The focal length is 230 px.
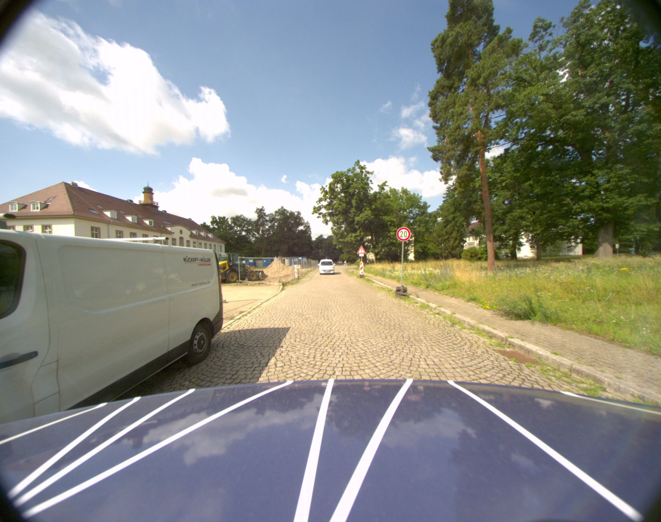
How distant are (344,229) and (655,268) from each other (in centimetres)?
3672

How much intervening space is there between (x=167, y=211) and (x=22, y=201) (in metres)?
29.0

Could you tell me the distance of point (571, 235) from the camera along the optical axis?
986 inches

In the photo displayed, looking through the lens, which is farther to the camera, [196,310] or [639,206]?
[639,206]

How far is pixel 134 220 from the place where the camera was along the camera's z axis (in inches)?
1833

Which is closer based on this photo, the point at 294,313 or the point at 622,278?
the point at 294,313

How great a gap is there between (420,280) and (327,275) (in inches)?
573

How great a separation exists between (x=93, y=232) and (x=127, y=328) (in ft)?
167

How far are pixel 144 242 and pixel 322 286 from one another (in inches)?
1968

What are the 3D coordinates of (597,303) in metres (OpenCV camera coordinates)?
(7.84, 1.19, 6.84)

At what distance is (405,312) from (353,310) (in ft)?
5.76

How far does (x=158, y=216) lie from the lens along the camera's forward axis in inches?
2306

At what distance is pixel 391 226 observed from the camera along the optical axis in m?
43.4

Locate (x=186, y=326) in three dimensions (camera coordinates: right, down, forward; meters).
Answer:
(-2.19, 0.94, 3.49)

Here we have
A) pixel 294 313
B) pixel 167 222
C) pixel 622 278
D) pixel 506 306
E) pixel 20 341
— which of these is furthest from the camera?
pixel 167 222

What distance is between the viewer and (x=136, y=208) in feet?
175

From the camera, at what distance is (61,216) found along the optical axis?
113 ft

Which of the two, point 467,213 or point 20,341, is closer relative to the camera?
point 20,341

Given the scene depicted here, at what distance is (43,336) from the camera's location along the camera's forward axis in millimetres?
1774

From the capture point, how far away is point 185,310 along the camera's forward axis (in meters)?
3.48

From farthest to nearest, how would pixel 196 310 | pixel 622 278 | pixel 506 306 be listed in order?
pixel 622 278 > pixel 506 306 > pixel 196 310

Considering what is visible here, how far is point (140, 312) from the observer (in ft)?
8.82

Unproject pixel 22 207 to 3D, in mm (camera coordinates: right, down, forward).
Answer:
(-47582, -8606, 35669)
